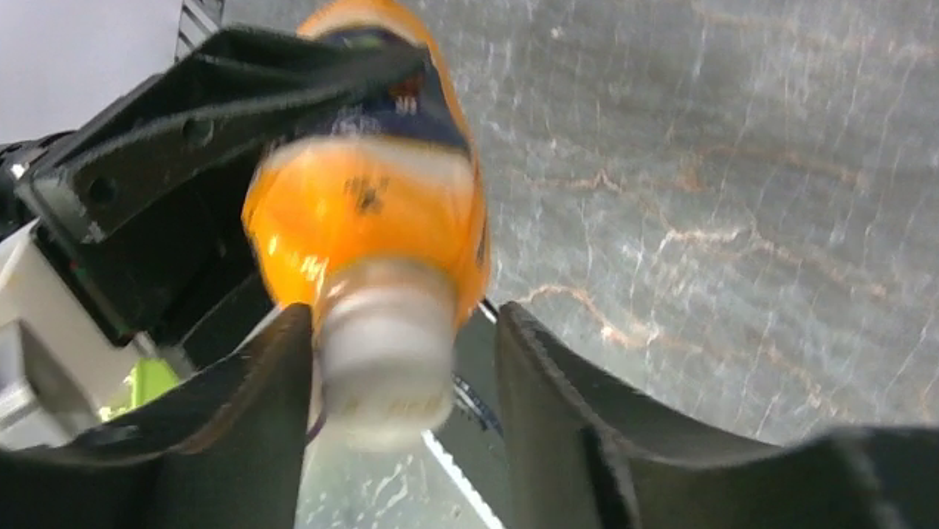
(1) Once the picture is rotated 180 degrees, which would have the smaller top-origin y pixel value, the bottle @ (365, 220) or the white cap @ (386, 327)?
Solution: the white cap
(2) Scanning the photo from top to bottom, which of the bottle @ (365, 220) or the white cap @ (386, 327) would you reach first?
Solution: the bottle
